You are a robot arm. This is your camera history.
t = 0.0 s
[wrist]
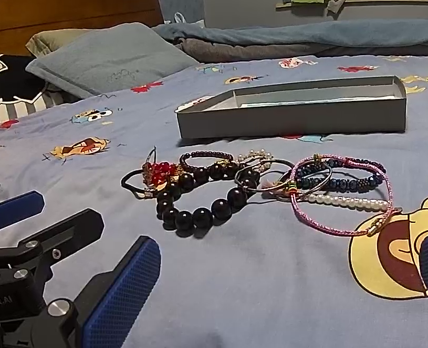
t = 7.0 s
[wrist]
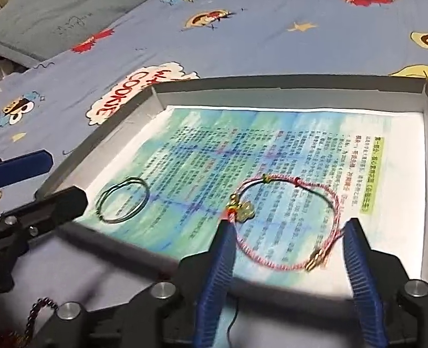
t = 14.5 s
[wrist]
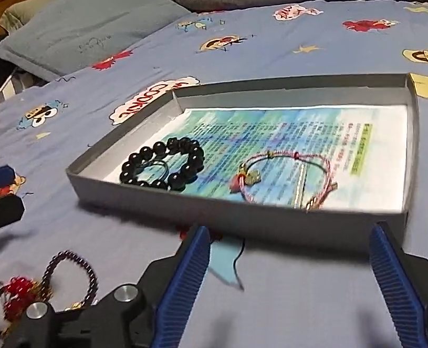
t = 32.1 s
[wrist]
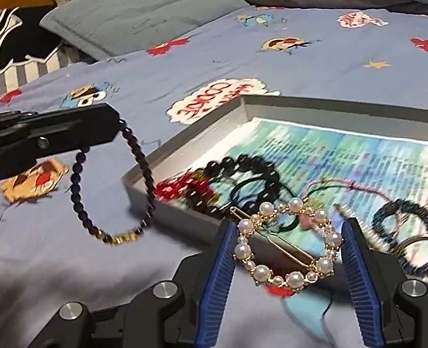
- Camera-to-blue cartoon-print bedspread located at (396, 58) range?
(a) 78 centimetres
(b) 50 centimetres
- (b) 50 centimetres
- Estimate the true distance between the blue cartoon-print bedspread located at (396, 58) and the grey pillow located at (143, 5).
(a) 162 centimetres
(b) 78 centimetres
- (b) 78 centimetres
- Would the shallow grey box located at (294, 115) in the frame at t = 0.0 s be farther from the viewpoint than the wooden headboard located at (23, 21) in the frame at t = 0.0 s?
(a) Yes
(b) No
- (b) No
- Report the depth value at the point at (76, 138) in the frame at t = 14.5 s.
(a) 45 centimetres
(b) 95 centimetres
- (a) 45 centimetres
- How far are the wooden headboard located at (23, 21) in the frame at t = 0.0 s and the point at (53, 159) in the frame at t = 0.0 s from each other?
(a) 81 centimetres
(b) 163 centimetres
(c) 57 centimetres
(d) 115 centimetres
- (d) 115 centimetres
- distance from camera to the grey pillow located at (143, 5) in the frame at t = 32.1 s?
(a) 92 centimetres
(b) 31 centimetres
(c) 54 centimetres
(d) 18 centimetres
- (a) 92 centimetres
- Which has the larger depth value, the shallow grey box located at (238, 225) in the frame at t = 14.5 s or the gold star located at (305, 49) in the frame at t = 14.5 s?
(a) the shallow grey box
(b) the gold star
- (b) the gold star
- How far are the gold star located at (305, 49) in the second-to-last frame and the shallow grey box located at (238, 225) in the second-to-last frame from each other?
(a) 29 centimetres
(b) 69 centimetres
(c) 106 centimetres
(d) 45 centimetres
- (d) 45 centimetres
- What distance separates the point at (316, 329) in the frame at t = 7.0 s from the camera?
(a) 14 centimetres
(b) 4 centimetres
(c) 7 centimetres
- (a) 14 centimetres
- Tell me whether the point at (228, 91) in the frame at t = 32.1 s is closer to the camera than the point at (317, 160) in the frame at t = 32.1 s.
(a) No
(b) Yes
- (a) No
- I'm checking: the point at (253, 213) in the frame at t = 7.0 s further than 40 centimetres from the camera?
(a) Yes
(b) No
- (b) No
